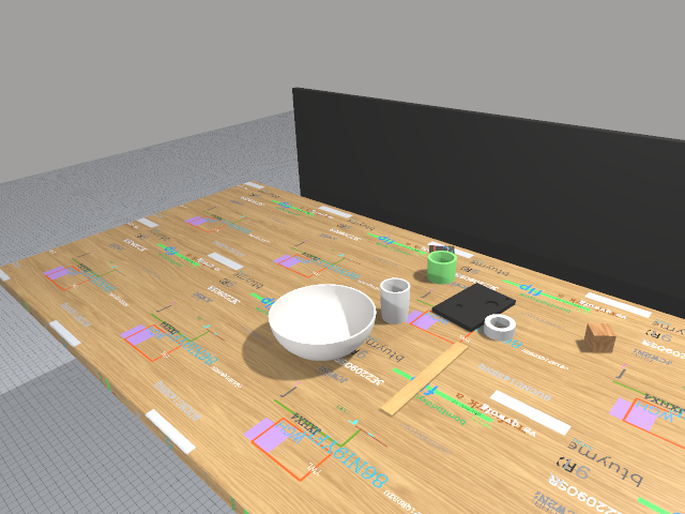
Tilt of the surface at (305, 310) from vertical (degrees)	35°
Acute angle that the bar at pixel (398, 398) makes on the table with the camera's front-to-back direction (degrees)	44°
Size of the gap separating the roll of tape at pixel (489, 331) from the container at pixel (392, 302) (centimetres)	12.9 centimeters
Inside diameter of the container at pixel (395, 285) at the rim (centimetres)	4.4 centimeters
